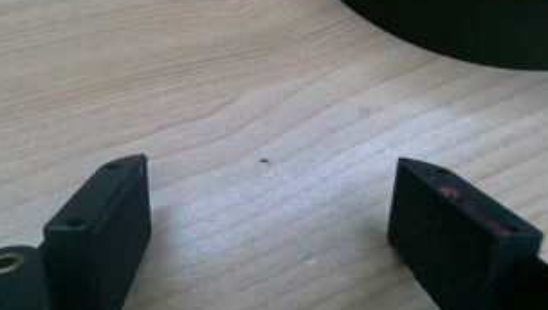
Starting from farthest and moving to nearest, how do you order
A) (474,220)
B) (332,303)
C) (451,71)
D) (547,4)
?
(451,71)
(547,4)
(332,303)
(474,220)

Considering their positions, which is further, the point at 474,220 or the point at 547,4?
the point at 547,4

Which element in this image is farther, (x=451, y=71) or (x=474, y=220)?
(x=451, y=71)

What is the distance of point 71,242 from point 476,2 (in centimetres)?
13.4

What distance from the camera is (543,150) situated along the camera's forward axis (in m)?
0.133

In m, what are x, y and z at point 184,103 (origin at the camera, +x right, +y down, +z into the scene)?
(-0.030, -0.017, 0.129)

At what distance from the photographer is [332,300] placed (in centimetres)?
10.3

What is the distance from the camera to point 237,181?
0.117 metres

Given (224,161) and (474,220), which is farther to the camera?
(224,161)

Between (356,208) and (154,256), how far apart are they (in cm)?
5.9

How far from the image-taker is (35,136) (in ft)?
0.386

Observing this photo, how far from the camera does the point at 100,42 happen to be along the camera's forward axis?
0.457 feet

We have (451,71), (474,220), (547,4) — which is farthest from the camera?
(451,71)

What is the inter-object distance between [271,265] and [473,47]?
104 mm

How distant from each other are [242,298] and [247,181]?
3.4 cm

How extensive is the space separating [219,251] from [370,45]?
0.311 feet

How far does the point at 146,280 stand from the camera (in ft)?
0.329

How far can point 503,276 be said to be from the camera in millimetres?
64

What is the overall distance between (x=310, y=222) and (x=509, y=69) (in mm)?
96

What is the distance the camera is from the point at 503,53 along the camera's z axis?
144mm

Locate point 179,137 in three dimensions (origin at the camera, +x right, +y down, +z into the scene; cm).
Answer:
(-3.0, -0.5, 12.3)

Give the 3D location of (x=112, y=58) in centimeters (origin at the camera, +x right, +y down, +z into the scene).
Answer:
(-5.8, -3.5, 13.6)

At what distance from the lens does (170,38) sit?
143 millimetres
